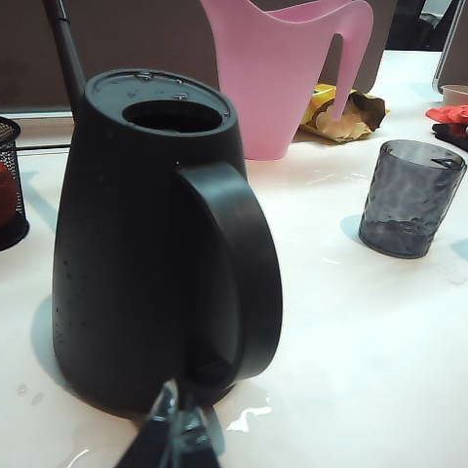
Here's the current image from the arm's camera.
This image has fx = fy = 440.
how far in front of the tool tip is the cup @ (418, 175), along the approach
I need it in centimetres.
Looks like 31.2 cm.

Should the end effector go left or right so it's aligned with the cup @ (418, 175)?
right

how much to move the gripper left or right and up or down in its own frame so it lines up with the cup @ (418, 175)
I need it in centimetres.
You'd move 18.4 cm right and 6.7 cm down.

